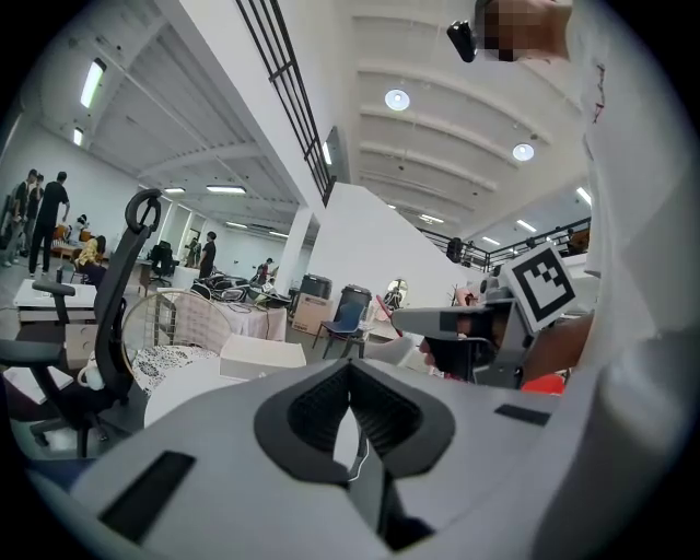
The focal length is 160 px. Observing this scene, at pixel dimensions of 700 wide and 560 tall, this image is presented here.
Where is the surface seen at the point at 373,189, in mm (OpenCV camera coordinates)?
(1083, -3912, 6589)

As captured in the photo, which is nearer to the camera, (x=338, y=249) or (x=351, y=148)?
(x=338, y=249)

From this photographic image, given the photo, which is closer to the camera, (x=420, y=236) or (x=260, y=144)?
(x=260, y=144)

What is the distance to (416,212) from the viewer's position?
7.020 m

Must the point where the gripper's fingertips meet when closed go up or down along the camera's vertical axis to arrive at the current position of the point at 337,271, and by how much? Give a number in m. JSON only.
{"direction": "up", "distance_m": 0.240}

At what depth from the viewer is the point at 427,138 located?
12.706ft

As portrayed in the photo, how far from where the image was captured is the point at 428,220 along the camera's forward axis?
7.278 meters

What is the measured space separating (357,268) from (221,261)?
14.883ft

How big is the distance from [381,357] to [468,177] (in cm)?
685.7

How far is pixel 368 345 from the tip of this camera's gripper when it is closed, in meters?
1.186

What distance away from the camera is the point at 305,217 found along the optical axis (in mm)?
3142

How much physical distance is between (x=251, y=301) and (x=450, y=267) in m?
4.161

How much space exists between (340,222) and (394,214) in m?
1.349

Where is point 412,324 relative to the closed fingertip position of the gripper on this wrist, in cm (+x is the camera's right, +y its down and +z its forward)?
(6.2, -0.5, 6.0)

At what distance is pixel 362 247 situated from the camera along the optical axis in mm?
3840

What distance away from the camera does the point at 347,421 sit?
34.6 cm

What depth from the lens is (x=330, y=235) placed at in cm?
392.2

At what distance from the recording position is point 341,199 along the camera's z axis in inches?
157.79

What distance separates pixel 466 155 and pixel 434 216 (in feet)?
10.223

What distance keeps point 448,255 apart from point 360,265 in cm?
398.9

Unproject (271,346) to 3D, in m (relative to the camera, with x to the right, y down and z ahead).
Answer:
(-0.257, 0.223, 0.503)

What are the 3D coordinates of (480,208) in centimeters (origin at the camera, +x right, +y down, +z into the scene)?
(564.7, -306.3, 561.8)

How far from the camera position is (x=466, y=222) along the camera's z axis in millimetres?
6667

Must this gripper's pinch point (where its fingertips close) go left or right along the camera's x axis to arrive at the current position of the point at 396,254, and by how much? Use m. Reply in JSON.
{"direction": "right", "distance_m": 1.126}

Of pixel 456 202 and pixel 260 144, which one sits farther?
pixel 456 202

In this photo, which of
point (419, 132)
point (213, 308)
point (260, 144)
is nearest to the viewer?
point (213, 308)

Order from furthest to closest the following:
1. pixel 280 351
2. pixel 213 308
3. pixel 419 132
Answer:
1. pixel 419 132
2. pixel 213 308
3. pixel 280 351
